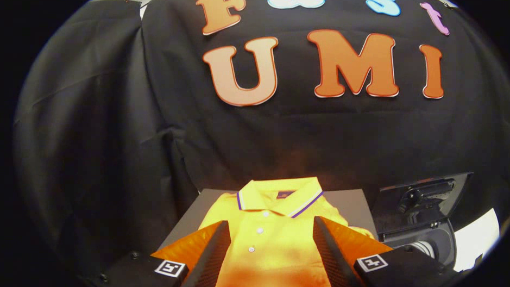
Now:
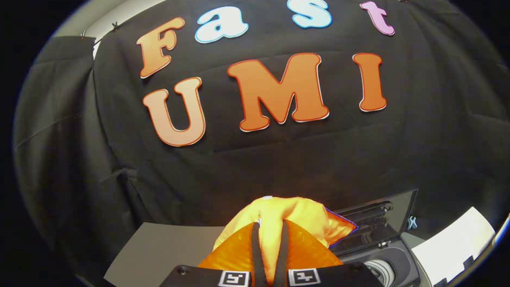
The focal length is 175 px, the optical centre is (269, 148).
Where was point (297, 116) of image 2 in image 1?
[370, 89]
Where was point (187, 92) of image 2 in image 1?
[260, 50]
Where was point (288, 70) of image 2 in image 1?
[366, 46]
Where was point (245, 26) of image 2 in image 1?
[321, 0]
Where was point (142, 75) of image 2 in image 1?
[205, 31]
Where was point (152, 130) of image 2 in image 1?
[210, 88]
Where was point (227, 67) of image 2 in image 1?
[306, 32]
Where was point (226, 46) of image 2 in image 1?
[302, 14]
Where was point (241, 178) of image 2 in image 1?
[306, 145]
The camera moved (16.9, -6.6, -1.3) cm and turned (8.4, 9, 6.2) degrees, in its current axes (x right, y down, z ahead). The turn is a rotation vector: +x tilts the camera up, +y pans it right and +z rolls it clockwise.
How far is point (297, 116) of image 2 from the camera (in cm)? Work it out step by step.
Match in image 1: (370, 89)
Lens distortion: too large to triangulate
Depth by eye ≈ 68.3 cm
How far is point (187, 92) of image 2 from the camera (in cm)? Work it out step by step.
Match in image 1: (260, 50)
Lens distortion: too large to triangulate
Depth by eye ≈ 62.2 cm
